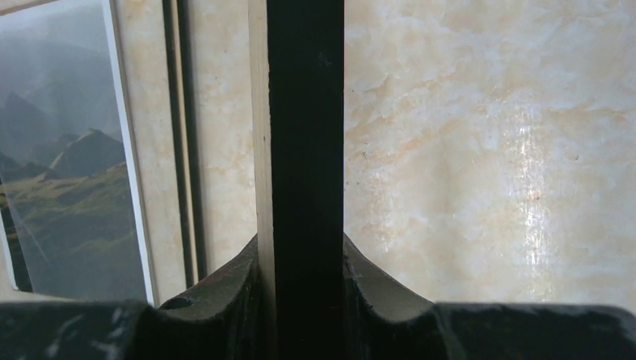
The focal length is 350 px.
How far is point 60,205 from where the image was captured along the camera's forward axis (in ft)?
1.56

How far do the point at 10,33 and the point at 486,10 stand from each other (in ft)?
1.86

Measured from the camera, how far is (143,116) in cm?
40.4

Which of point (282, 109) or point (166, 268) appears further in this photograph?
point (166, 268)

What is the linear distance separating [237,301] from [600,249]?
1.034ft

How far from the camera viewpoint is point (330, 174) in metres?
0.11

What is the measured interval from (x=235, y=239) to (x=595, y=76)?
35.6 centimetres

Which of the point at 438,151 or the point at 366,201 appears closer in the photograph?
the point at 438,151

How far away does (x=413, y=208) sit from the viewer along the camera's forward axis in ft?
1.05

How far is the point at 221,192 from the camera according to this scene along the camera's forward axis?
38.7 cm

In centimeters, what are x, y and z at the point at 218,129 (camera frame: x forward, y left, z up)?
(37.4, 10.7, 5.4)

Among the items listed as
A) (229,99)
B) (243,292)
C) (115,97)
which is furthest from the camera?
(115,97)

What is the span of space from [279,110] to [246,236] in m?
0.30

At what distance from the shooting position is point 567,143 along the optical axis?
0.27 metres

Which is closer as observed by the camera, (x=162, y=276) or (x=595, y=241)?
(x=595, y=241)

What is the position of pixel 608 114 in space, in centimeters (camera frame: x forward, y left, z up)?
(26.0, -21.6, 4.9)

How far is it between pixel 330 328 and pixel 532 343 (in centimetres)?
8.6

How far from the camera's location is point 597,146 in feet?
0.87

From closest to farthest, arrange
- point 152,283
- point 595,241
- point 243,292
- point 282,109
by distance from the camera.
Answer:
1. point 243,292
2. point 282,109
3. point 595,241
4. point 152,283

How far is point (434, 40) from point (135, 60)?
1.059ft

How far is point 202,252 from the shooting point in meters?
0.41

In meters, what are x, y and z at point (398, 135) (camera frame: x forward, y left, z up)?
(0.313, -0.072, 0.040)

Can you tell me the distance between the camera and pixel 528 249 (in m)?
0.29
